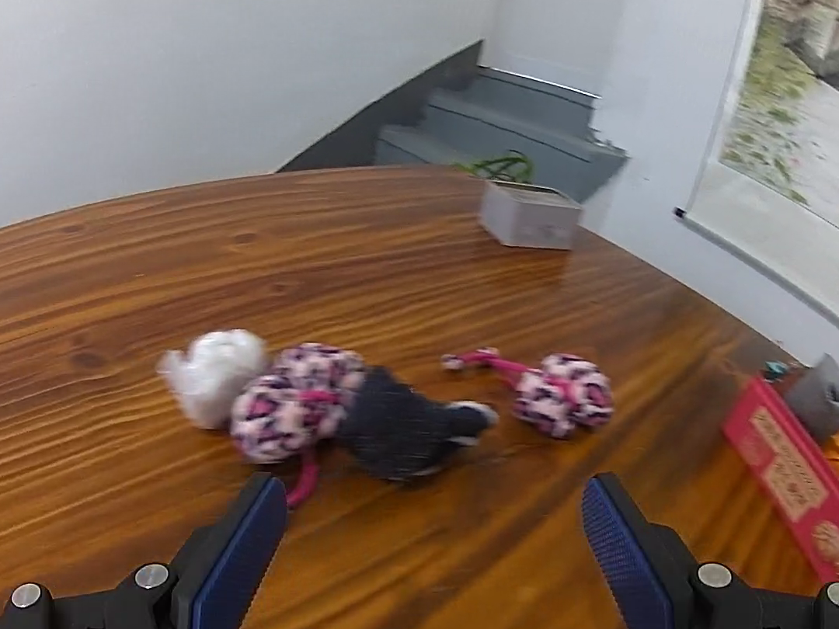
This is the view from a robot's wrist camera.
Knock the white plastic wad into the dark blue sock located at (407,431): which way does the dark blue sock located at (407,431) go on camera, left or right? Right
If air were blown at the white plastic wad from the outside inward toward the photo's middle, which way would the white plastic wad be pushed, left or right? Right
